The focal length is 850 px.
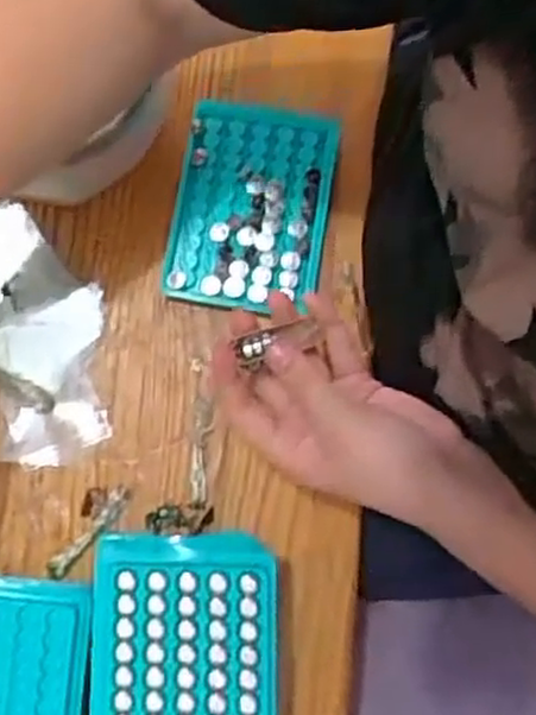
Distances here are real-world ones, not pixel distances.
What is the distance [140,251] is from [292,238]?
0.100m

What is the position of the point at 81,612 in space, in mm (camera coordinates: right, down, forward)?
(-104, 140, 481)

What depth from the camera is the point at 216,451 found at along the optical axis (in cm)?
52.2

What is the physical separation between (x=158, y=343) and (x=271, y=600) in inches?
6.65

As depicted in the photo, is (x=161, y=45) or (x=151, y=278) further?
(x=151, y=278)

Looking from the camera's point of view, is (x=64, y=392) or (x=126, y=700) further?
(x=64, y=392)

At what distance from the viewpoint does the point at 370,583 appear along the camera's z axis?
0.604 metres

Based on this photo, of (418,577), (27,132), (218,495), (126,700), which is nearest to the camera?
(27,132)

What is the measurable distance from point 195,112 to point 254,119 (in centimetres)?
3.9

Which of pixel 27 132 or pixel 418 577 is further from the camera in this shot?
pixel 418 577

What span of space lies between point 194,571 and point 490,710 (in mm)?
278

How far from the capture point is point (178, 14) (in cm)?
37.9

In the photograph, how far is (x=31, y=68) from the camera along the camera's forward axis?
360 mm

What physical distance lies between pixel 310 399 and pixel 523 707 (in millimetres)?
312

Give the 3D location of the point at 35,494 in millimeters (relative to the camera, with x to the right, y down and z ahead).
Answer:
(-143, 83, 518)

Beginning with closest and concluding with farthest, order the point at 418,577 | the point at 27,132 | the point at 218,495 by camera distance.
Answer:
the point at 27,132
the point at 218,495
the point at 418,577

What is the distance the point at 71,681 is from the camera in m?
0.482

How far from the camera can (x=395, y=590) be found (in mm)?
605

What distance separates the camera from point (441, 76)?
332mm

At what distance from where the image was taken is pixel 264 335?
1.486 feet

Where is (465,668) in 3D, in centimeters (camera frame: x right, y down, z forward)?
(13.3, 21.0, 62.1)

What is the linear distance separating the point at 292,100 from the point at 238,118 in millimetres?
38

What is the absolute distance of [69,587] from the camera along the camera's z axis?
500mm
